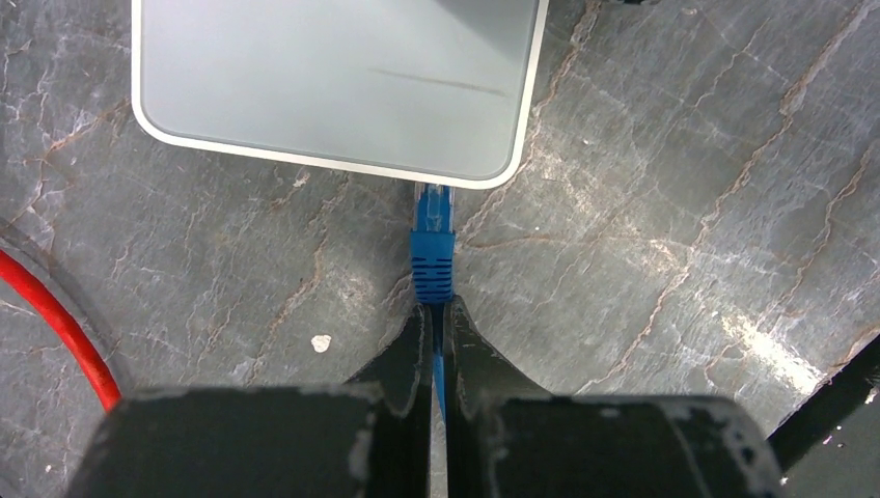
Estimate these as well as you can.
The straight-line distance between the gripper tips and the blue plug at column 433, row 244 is 1.0in.
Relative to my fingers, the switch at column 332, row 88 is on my left.
